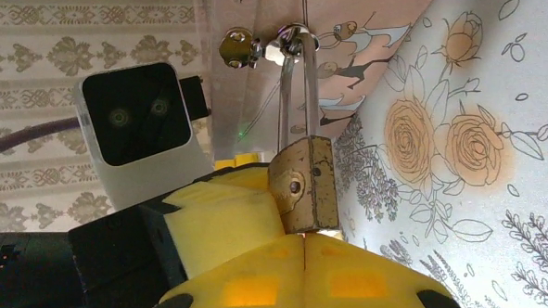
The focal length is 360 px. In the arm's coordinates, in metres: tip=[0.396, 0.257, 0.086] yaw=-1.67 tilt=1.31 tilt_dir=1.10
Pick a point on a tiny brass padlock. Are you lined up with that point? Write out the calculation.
Tiny brass padlock: pixel (304, 184)
Where the gripper would land if lowered straight down: (519, 218)
Offset right in the picture ≈ -0.004 m
Offset up in the picture ≈ 0.017 m
Picture right, in the arm's axes = (cos(yaw), sin(yaw)) = (cos(-1.67), sin(-1.67)) = (-0.099, -0.995)
Picture up, in the arm's axes = (-sin(yaw), cos(yaw)) = (0.995, -0.099)
Move = offset right × picture right + offset up × picture up = -0.004 × (-0.099, -0.995) + 0.017 × (0.995, -0.099) = (0.017, 0.002) m
New position = tip + move = (0.396, 0.257) + (0.017, 0.002) = (0.413, 0.259) m
Distance to move = √(0.017² + 0.002²) = 0.017 m
Lined up (within 0.02 m)? 0.017 < 0.02, so yes
